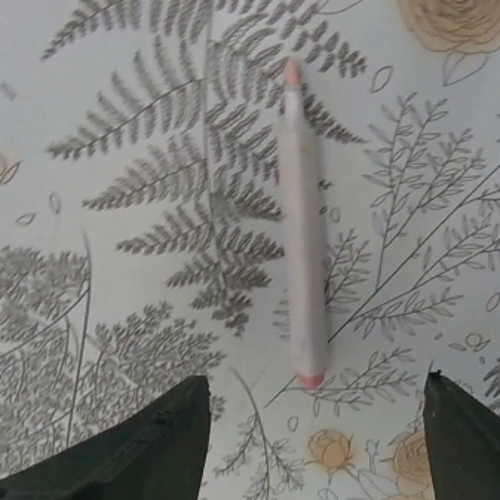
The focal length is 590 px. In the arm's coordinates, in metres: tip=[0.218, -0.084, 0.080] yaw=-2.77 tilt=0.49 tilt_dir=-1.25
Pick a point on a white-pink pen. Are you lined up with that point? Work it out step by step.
White-pink pen: at (303, 221)
Spot straight below the gripper: (314, 298)
Offset right in the picture ≈ -0.004 m
Offset up in the picture ≈ 0.028 m
Picture right, in the arm's axes = (cos(yaw), sin(yaw)) = (cos(-2.77), sin(-2.77)) = (-0.932, -0.363)
Picture up, in the arm's axes = (-sin(yaw), cos(yaw)) = (0.363, -0.932)
Move = offset right · picture right + offset up · picture up = -0.004 · (-0.932, -0.363) + 0.028 · (0.363, -0.932) = (0.014, -0.025) m
Target = tip + move = (0.218, -0.084) + (0.014, -0.025) = (0.232, -0.109) m
Distance to move = √(0.014² + (-0.025)²) = 0.029 m
Lined up (within 0.02 m)? 0.029 ≥ 0.02, so no
